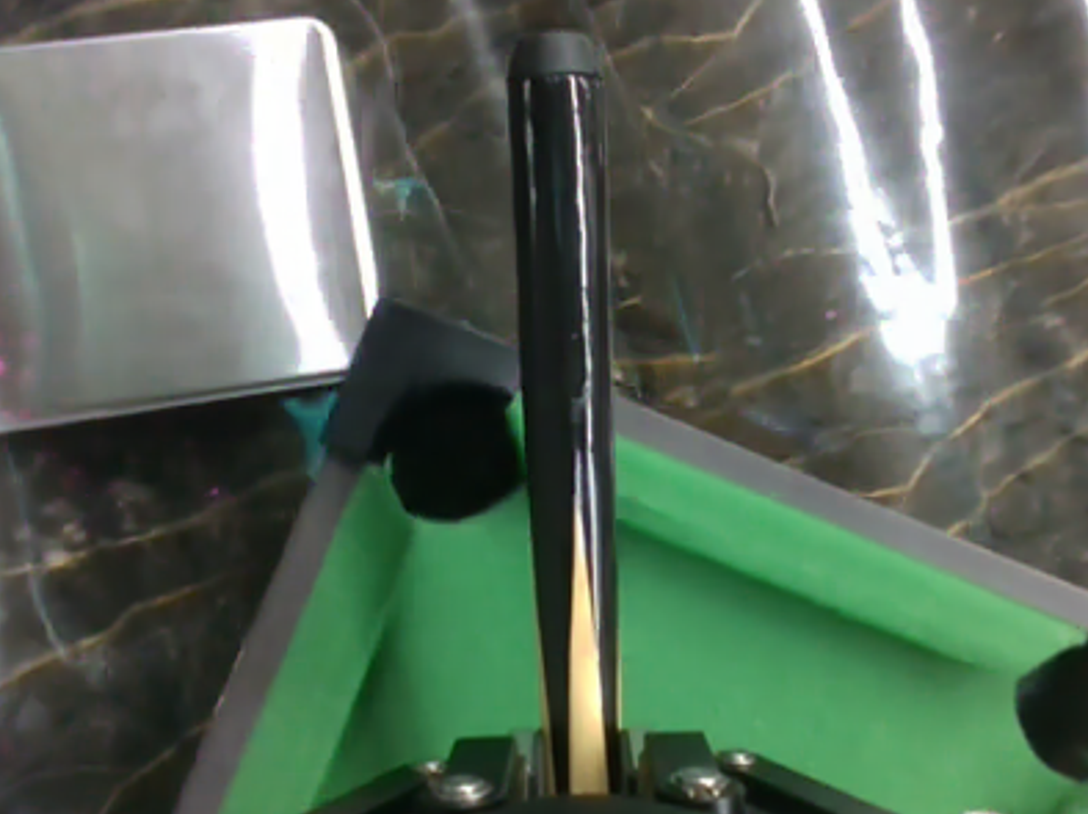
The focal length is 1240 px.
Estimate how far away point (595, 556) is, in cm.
15.6
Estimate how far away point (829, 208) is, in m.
0.376
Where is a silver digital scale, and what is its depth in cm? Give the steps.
Pixel: (125, 208)
Edge pixels: (100, 39), (147, 406)
Size in the image = √((147 − 100)² + (406 − 39)²) = 370 px
Physical size ≈ 10.2 cm
Depth = focal length × physical size ÷ size in the image = 1240 × 10.2 ÷ 370 = 34.2 cm
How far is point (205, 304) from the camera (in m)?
0.343
